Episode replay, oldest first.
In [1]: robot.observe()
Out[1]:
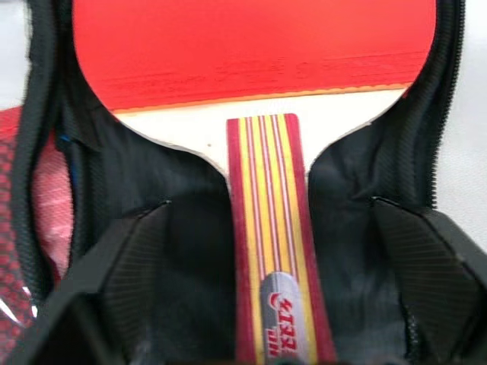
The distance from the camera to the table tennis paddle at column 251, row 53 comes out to 11 centimetres.
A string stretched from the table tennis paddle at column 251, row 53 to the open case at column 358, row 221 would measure 7 centimetres.
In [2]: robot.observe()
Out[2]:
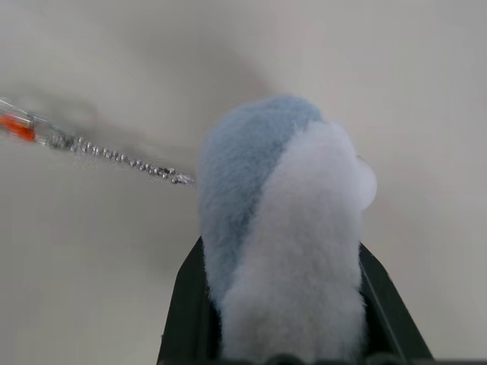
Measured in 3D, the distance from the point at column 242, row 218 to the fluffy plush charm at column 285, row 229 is 1 centimetre.
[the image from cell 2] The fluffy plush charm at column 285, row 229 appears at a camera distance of 6 centimetres.
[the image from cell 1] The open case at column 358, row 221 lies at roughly 11 centimetres from the camera.
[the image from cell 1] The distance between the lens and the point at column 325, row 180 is 11 centimetres.
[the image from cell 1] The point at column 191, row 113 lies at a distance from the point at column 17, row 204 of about 7 centimetres.
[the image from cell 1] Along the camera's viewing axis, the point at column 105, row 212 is 11 centimetres out.
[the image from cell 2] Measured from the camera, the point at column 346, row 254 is 6 centimetres away.
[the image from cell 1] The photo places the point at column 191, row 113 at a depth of 10 centimetres.
